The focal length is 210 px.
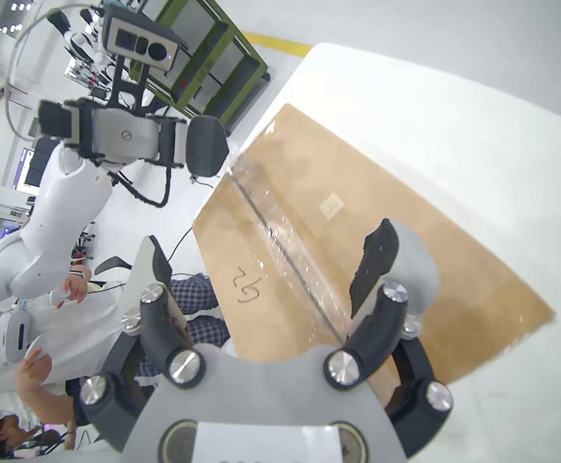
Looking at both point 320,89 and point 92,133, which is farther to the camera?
point 320,89

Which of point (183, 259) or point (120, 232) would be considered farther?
point (120, 232)

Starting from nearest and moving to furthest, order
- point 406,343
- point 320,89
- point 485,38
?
point 406,343 → point 320,89 → point 485,38

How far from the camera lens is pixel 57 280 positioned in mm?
374

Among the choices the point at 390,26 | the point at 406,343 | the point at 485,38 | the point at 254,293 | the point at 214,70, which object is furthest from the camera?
the point at 214,70

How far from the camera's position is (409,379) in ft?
0.222

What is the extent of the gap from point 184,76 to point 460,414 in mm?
1821

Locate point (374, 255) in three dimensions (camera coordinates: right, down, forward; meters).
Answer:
(0.043, 0.015, 0.090)

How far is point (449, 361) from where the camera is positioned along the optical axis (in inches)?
4.85

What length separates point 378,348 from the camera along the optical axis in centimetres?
6.1

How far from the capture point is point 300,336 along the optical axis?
0.191 metres

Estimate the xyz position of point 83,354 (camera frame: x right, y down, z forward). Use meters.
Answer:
(-0.632, 0.441, 0.631)

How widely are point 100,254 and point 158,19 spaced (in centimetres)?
274.7

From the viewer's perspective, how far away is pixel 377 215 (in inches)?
6.73

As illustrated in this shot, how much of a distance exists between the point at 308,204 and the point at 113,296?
3.000ft

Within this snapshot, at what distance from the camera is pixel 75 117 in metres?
0.148

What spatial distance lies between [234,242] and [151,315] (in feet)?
0.660

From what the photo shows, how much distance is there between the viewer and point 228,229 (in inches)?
11.14

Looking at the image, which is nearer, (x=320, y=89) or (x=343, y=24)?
(x=320, y=89)

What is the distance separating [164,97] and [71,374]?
1469mm

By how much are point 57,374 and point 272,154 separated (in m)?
0.927

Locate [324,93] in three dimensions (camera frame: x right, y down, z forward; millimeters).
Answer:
(105, -274, 441)

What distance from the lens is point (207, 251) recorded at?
30.2cm
